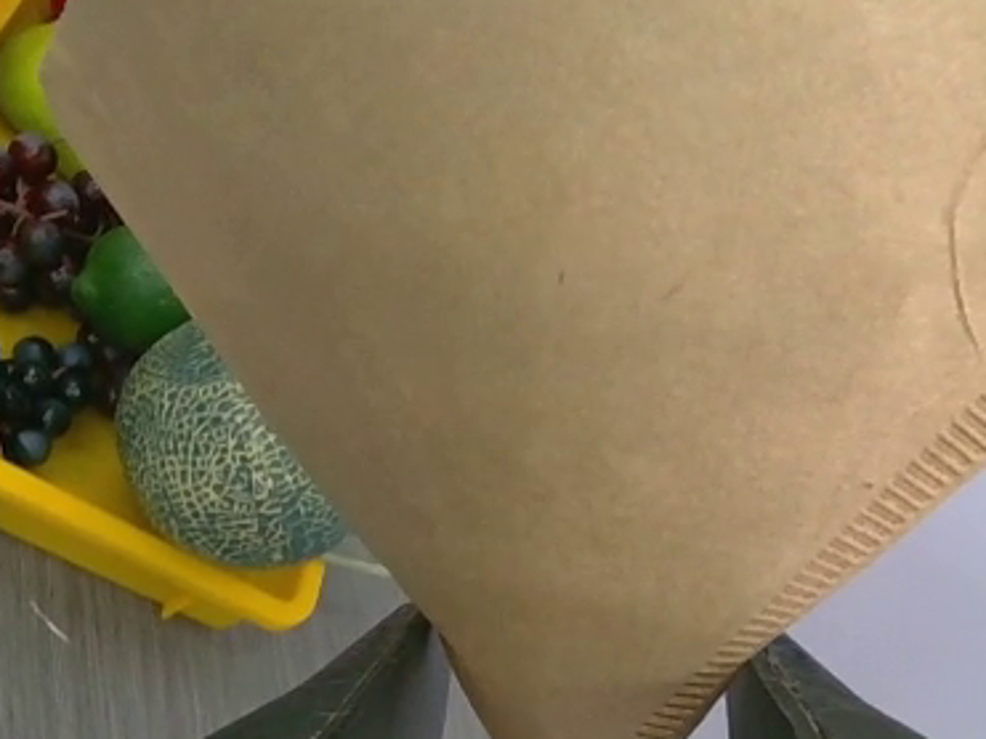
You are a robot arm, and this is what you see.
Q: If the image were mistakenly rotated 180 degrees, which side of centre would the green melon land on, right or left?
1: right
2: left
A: 1
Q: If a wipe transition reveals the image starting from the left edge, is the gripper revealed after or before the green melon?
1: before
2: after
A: 2
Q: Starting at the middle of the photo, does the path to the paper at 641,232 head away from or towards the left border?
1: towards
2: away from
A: 2
